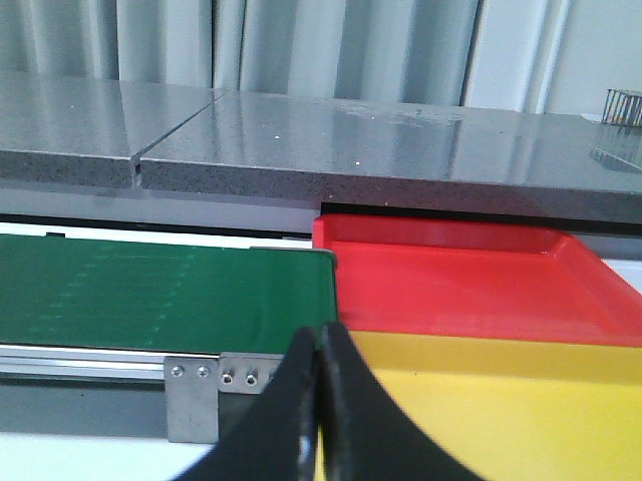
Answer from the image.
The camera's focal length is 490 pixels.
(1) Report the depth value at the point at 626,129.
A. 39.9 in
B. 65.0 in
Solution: A.
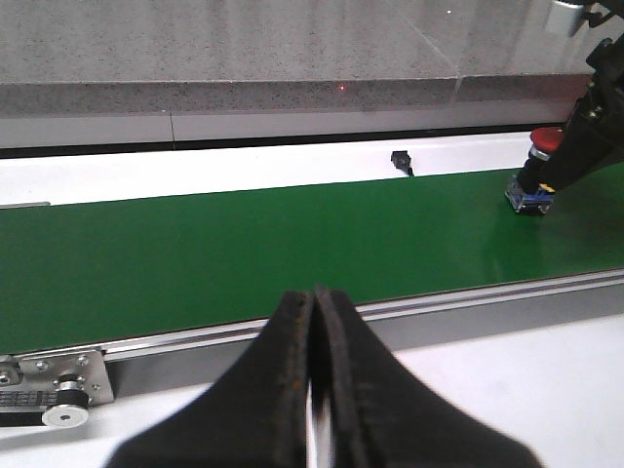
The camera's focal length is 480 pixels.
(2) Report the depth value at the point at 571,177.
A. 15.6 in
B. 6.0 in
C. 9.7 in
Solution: A.
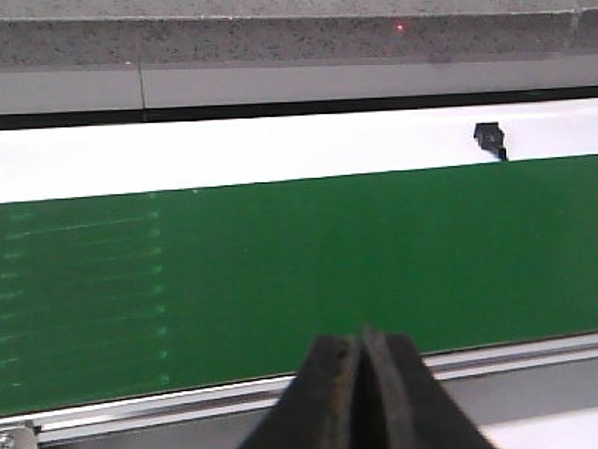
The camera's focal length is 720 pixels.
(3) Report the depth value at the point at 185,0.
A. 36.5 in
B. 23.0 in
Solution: B.
